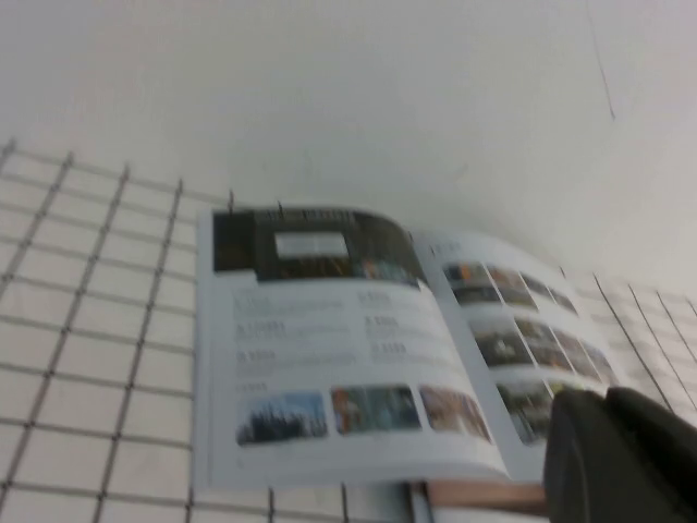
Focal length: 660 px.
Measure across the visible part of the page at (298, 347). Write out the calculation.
Actual span: about 20.6 cm
Opposite edges: (197, 351), (452, 341)
Span in the image = sqrt((452 - 197)^2 + (351 - 341)^2) = 255 px
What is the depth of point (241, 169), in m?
0.666
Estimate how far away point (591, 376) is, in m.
0.589
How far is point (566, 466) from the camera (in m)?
0.101
